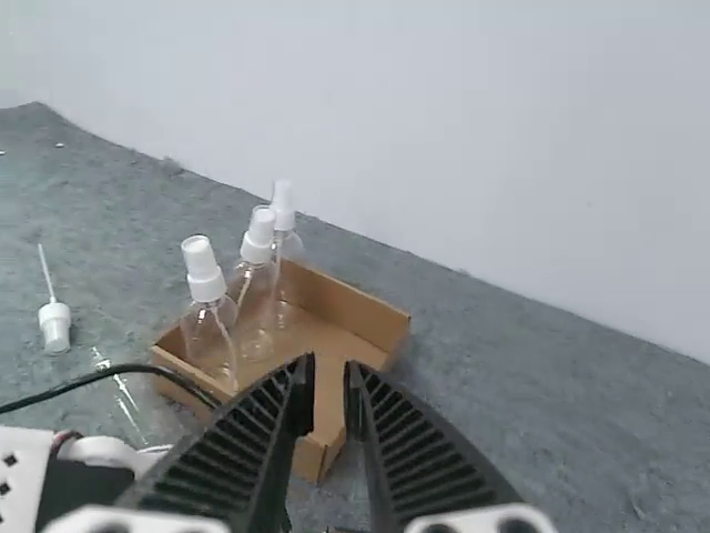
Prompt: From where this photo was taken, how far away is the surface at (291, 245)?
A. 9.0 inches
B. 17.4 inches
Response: B. 17.4 inches

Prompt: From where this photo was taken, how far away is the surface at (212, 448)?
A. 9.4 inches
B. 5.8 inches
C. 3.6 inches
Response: C. 3.6 inches

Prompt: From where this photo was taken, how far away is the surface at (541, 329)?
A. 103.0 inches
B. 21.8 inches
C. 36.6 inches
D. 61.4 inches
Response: B. 21.8 inches

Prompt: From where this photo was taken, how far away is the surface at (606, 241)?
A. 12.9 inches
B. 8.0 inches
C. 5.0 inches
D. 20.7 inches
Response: D. 20.7 inches

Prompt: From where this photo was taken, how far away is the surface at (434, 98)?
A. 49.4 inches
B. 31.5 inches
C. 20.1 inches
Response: C. 20.1 inches

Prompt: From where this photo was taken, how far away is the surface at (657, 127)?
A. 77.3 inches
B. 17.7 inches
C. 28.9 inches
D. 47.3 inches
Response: B. 17.7 inches

